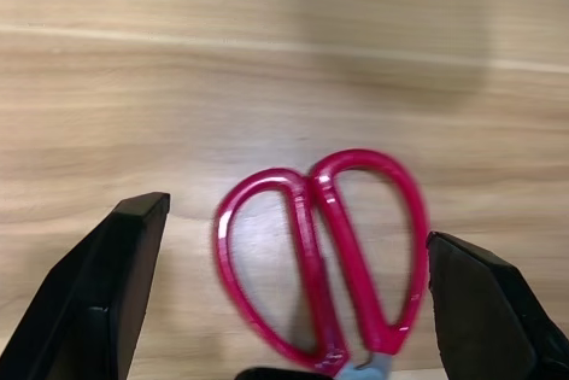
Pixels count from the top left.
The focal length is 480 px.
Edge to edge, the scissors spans 0.087 m.
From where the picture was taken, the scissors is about 0.189 m away.
